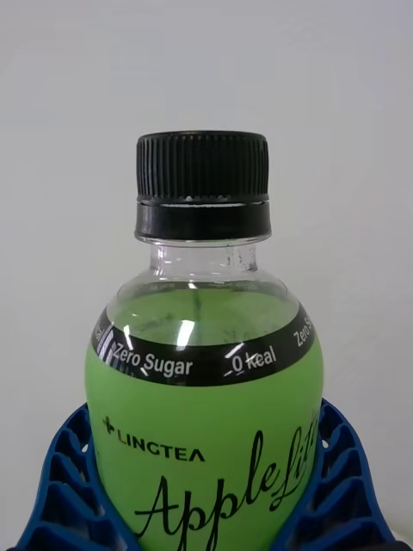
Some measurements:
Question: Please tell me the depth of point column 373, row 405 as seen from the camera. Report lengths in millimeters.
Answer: 215 millimeters

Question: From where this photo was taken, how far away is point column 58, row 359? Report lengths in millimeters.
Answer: 316 millimeters

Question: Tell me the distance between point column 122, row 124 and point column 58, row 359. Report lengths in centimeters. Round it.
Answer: 22 centimeters

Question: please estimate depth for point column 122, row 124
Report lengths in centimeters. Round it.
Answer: 24 centimeters

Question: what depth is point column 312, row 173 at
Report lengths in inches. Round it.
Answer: 8 inches

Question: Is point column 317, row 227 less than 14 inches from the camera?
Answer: yes

